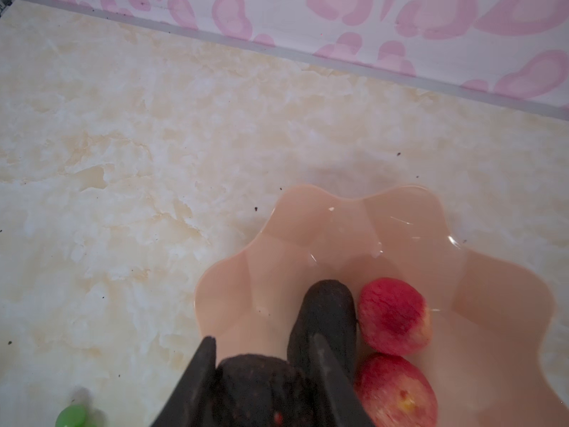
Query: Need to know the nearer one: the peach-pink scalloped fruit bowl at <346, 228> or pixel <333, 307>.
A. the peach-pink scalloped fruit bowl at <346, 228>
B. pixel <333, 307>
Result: B. pixel <333, 307>
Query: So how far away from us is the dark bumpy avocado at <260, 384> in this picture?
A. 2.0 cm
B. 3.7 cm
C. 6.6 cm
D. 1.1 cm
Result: C. 6.6 cm
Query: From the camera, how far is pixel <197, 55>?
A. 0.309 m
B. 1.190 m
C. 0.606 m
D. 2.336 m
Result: A. 0.309 m
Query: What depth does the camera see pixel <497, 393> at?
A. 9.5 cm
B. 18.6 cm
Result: B. 18.6 cm
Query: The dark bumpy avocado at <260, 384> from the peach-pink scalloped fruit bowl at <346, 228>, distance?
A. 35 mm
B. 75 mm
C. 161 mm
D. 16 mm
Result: C. 161 mm
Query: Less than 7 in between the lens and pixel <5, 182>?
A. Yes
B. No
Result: B. No
